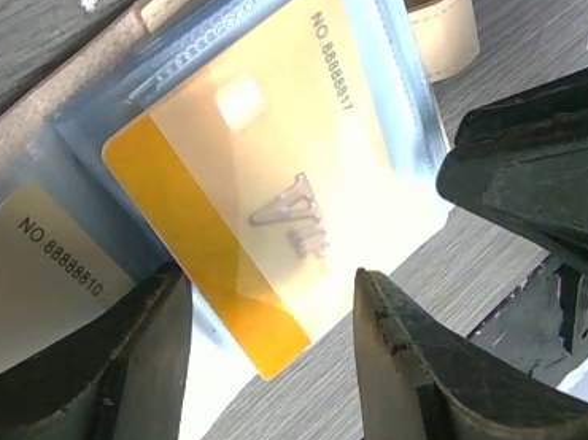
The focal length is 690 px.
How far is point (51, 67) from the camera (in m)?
0.116
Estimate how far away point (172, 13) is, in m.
0.125
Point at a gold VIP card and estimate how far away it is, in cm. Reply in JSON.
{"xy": [250, 169], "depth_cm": 13.7}
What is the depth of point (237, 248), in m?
0.143
